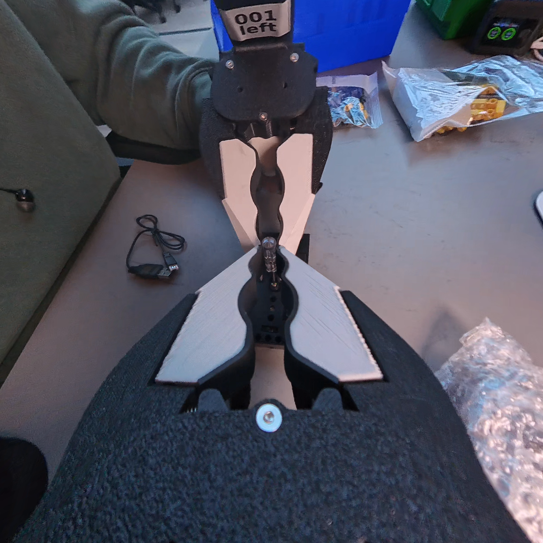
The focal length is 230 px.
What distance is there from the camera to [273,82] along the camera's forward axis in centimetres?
15.6

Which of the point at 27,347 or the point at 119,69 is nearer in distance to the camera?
the point at 27,347

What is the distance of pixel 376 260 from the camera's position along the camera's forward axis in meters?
0.22

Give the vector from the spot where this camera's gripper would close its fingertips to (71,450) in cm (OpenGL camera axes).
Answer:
(-4.4, -5.4, 10.3)

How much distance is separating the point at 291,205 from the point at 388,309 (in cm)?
12.6

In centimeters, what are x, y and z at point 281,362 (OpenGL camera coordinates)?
(0.8, -7.6, -18.9)

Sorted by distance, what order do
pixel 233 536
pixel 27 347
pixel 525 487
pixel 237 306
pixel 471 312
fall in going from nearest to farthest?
pixel 233 536, pixel 237 306, pixel 525 487, pixel 471 312, pixel 27 347

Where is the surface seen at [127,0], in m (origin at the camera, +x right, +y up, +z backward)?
(-1.610, 3.017, -2.541)

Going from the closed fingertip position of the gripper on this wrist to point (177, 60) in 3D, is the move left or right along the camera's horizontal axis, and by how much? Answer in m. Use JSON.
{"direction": "left", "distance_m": 0.107}

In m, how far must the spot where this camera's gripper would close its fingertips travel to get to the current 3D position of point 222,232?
0.12

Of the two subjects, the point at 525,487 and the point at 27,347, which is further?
the point at 27,347

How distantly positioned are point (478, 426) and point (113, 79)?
1.555 feet

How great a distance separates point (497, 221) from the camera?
0.23m

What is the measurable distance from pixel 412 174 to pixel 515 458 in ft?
0.85

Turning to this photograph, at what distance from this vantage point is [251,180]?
0.16 m

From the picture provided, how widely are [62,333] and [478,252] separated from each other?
15.98 inches

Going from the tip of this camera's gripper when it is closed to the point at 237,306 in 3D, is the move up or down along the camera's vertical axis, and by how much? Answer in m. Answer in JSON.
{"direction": "down", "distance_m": 0.028}

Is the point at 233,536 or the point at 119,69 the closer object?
the point at 233,536

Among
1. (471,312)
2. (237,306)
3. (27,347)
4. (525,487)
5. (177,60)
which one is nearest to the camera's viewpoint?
(237,306)

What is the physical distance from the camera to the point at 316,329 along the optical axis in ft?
0.26

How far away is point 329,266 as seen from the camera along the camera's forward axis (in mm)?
224

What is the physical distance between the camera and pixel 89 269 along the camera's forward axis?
0.26 m

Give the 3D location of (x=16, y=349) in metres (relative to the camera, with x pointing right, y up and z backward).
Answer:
(-0.245, -0.075, -0.219)

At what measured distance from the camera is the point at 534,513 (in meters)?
0.11

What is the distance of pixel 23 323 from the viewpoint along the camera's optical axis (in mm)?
214

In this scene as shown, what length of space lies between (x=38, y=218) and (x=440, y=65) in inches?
22.67

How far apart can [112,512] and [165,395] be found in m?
0.02
